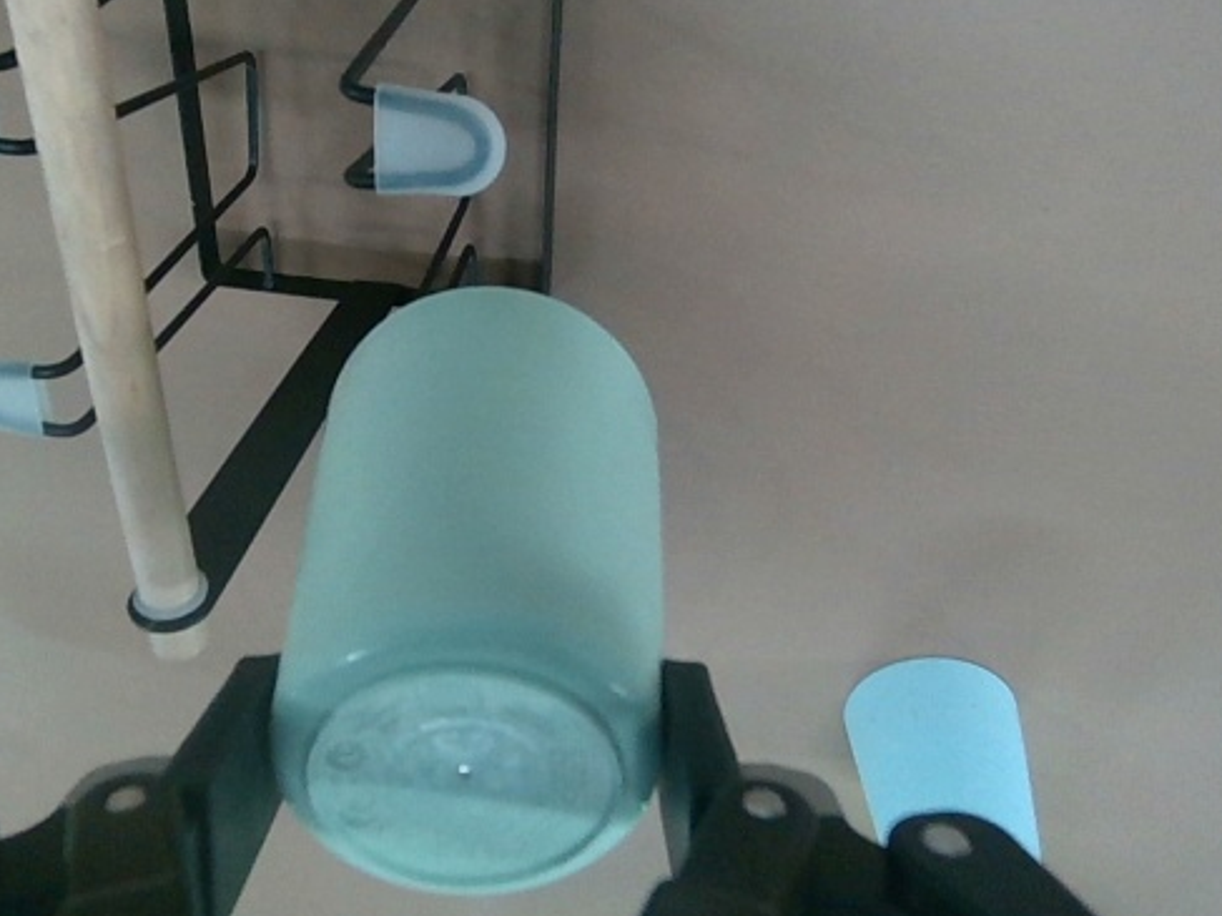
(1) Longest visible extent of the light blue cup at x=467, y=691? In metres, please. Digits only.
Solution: 0.103
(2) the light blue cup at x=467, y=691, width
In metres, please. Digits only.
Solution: 0.055
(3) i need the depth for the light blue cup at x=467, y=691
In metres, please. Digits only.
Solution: 0.125
